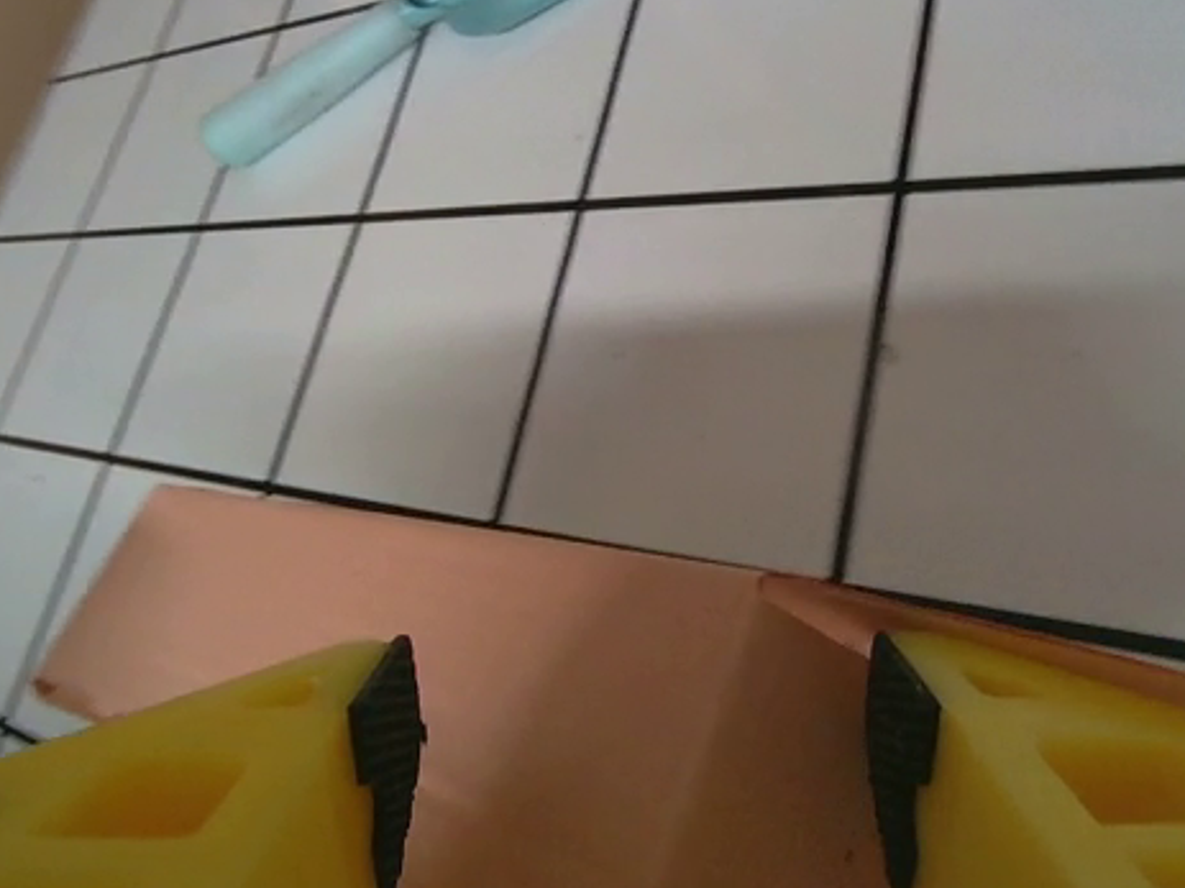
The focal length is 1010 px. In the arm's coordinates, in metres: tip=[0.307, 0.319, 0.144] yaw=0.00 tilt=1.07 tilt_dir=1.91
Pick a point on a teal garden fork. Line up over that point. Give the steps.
Teal garden fork: at (438, 1)
Where the gripper would land: (693, 704)
Offset right in the picture ~ -0.148 m
Offset up in the picture ~ 0.273 m
Picture right, in the arm's axes = (cos(yaw), sin(yaw)) = (cos(0.00), sin(0.00)) = (1.000, 0.000)
Picture up, in the arm's axes = (-sin(yaw), cos(yaw)) = (0.000, 1.000)
Move = offset right * picture right + offset up * picture up = -0.148 * (1.000, 0.000) + 0.273 * (0.000, 1.000) = (-0.148, 0.273) m
Goal = tip + move = (0.307, 0.319) + (-0.148, 0.273) = (0.159, 0.592) m
Length of the move = sqrt((-0.148)**2 + 0.273**2) = 0.311 m
Already lined up (within 0.02 m)? 0.311 >= 0.02, so no
